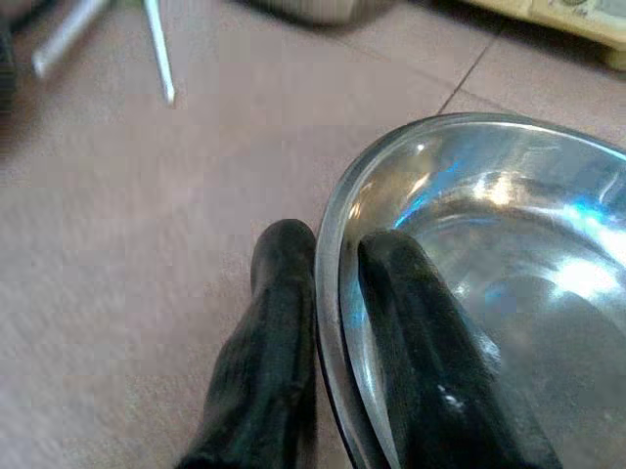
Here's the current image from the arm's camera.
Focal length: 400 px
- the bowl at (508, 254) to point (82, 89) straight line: 19 cm.
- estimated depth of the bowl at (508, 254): 15 cm.
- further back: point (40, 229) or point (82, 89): Point (82, 89).
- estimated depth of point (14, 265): 11 cm.
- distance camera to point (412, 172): 14 cm.
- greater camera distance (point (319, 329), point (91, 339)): Point (91, 339).
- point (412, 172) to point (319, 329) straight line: 8 cm.
